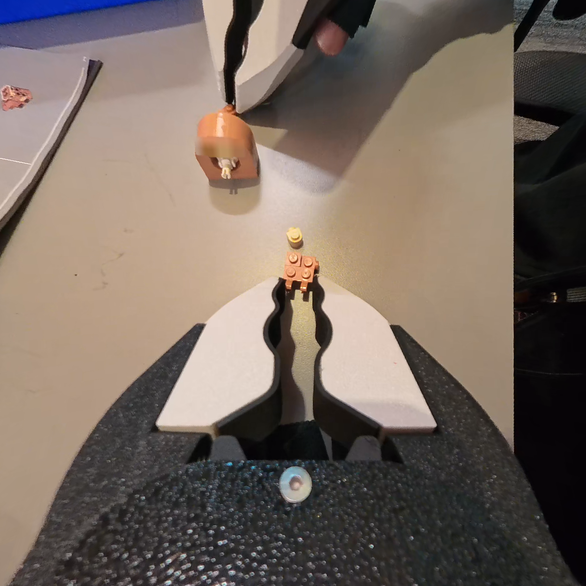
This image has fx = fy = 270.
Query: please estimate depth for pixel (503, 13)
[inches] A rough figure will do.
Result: 8 inches.
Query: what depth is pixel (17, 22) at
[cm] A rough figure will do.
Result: 23 centimetres.
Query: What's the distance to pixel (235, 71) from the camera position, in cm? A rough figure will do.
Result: 16 centimetres.
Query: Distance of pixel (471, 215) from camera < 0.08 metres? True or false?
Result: False.
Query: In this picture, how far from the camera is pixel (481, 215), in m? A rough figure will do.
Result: 0.15 metres.
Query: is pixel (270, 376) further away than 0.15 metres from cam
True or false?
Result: False.
